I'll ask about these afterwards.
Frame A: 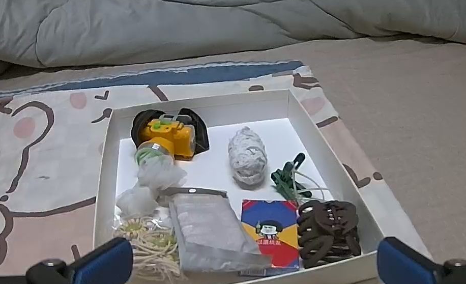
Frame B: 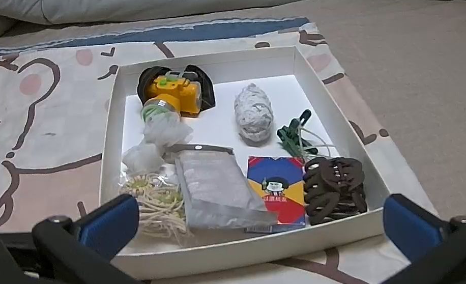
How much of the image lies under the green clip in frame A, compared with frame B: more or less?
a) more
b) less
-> b
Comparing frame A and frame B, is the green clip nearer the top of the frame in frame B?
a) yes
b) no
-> a
